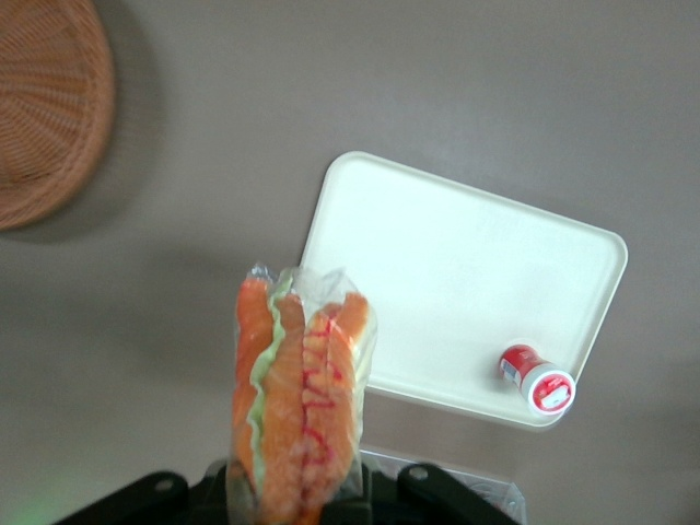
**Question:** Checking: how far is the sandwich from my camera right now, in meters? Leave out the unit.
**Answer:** 0.098

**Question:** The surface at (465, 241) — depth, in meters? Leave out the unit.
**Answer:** 0.494

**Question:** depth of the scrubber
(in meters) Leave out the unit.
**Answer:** no scrubber visible

